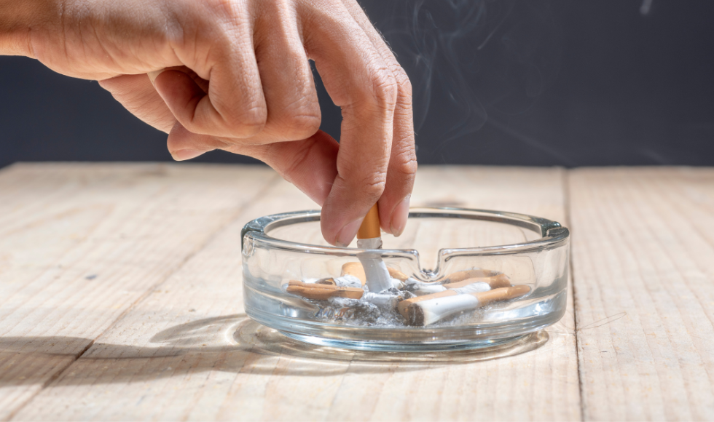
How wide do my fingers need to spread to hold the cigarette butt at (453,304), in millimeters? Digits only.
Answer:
7
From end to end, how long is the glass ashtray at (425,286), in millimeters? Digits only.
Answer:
101
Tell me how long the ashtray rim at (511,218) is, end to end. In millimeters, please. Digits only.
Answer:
115
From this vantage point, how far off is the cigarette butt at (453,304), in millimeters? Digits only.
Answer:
314
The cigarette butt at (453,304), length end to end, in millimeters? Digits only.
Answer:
41
